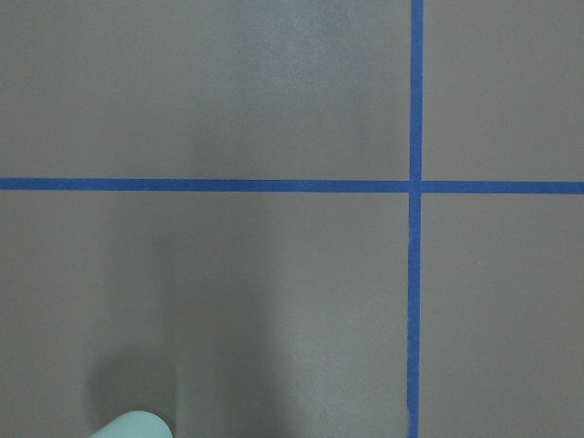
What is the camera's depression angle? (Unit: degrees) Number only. 90
